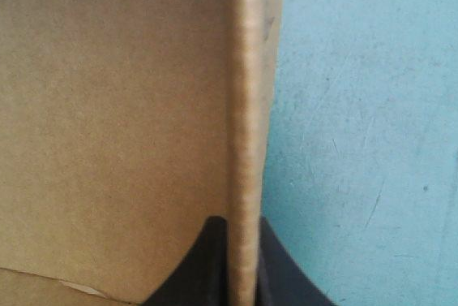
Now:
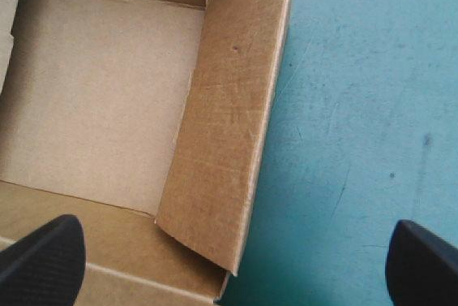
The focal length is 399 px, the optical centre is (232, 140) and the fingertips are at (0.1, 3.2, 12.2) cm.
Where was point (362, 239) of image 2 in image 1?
[395, 250]
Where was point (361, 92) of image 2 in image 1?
[397, 108]
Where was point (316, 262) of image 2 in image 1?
[349, 271]
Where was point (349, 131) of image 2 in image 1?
[384, 145]
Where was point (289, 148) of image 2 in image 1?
[325, 160]
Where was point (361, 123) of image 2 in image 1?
[396, 137]
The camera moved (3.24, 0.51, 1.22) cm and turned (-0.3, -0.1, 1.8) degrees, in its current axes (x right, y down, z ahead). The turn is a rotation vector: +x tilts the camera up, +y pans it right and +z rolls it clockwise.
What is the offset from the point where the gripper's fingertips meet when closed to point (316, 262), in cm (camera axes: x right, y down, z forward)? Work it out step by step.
Match in image 1: (349, 271)
Lens distortion: small
With the camera's turn undone = (349, 271) rotated by (0.3, 0.1, -1.8) degrees = (354, 265)
Shift in x = 354 - 316 = 38 px
Pixels from centre = 354 - 232 = 122 px
Depth = (focal length * move right - pixels from centre * move ahead) / shift = (399 * 3.24 - 122 * 1.22) / 38 = (1292.76 - 148.84) / 38 = 1143.92 / 38 = 30.1 cm
Right of the camera = (x - centre x) * depth / focal length = (316 - 232) * 30.1 / 399 = 6.3 cm
Down from the camera = (y - centre y) * depth / focal length = (262 - 140) * 30.1 / 399 = 9.2 cm
From the fingertips = (right, down, depth) - fingertips = (6.3, 9.2, 30.1) - (0.1, 3.2, 12.2) = (6.2, 6.0, 17.9) cm
Is that point where the fingertips would close? no
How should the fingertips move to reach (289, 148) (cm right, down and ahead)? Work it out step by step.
Match in image 1: (325, 160)
Lens distortion: small
With the camera's turn undone = (325, 160) rotated by (0.3, 0.1, -1.8) degrees = (326, 155)
Shift in x = 326 - 289 = 37 px
Pixels from centre = 326 - 232 = 94 px
Depth = (focal length * move right - pixels from centre * move ahead) / shift = (399 * 3.24 - 94 * 1.22) / 37 = (1292.76 - 114.68) / 37 = 1178.08 / 37 = 31.8 cm
Right of the camera = (x - centre x) * depth / focal length = (289 - 232) * 31.8 / 399 = 4.5 cm
Down from the camera = (y - centre y) * depth / focal length = (148 - 140) * 31.8 / 399 = 0.6 cm
From the fingertips = (right, down, depth) - fingertips = (4.5, 0.6, 31.8) - (0.1, 3.2, 12.2) = (4.4, -2.6, 19.6) cm
Is that point where the fingertips would close? no
